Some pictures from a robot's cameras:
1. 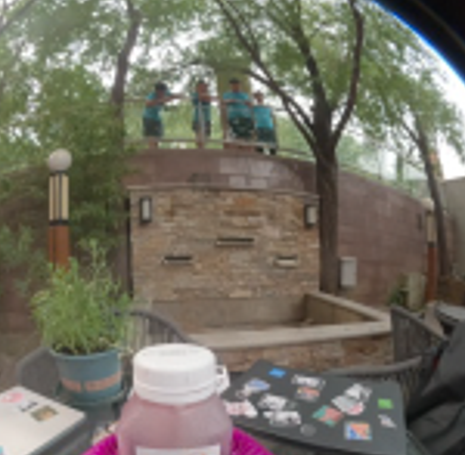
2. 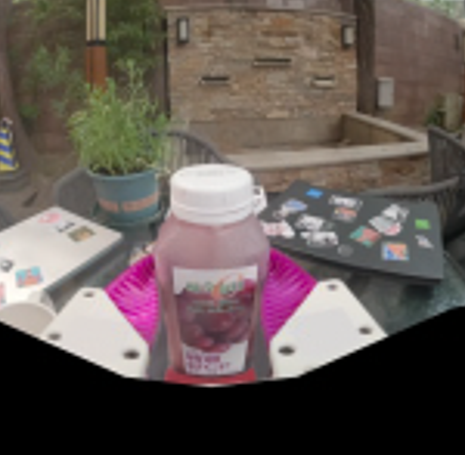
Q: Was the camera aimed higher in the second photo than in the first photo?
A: no
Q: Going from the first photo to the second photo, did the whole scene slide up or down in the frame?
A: up
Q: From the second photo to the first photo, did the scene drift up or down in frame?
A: down
